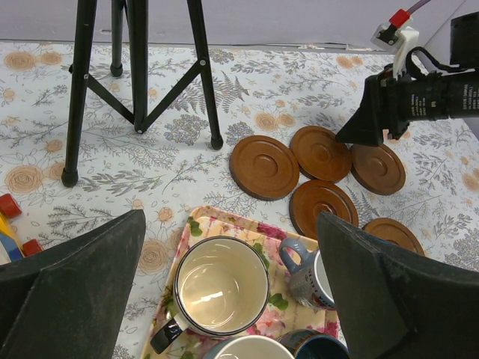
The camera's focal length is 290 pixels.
> Which side of the frame should the grey-blue cup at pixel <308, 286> be slid toward to align with the gripper?
left
> Which side of the coaster at pixel <263, 164> are the gripper jaws on in the image, right or left?
left
> Which is it for the grey-blue cup to reach the coaster at pixel <263, 164>: farther from the camera, or closer to it?
farther
> On the screen, to get to the coaster at pixel <263, 164>, which vertical direction does the grey-blue cup need to take?
up
